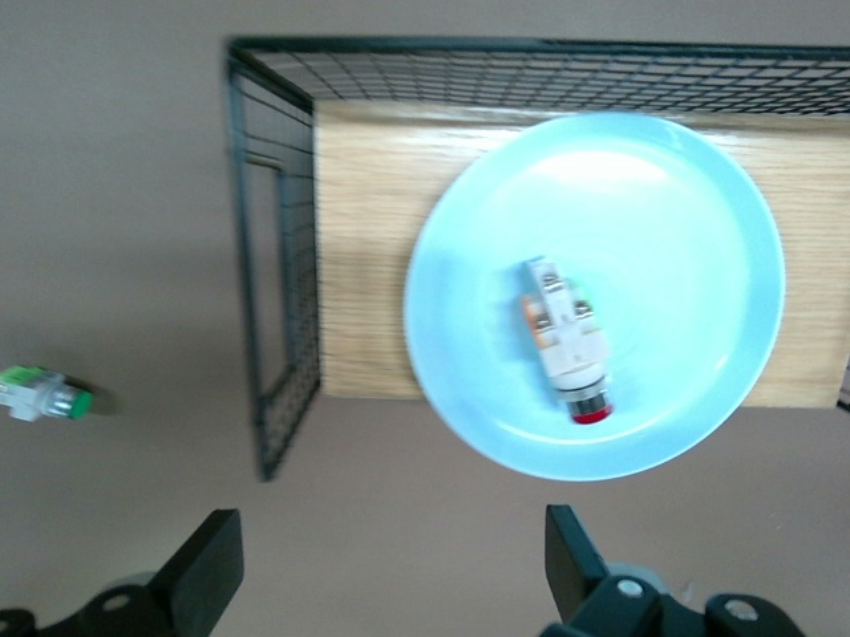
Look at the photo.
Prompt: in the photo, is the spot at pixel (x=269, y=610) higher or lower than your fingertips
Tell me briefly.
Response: In the photo, the spot at pixel (x=269, y=610) appears lower than the fingertips.

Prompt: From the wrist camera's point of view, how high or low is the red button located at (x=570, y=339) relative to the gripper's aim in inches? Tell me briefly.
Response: Jog 1.9 inches up.

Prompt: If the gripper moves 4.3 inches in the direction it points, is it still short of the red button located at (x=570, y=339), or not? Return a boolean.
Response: False

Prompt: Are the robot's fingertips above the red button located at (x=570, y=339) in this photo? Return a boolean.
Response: False.

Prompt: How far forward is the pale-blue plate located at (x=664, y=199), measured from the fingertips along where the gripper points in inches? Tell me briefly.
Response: Around 3.8 inches forward.

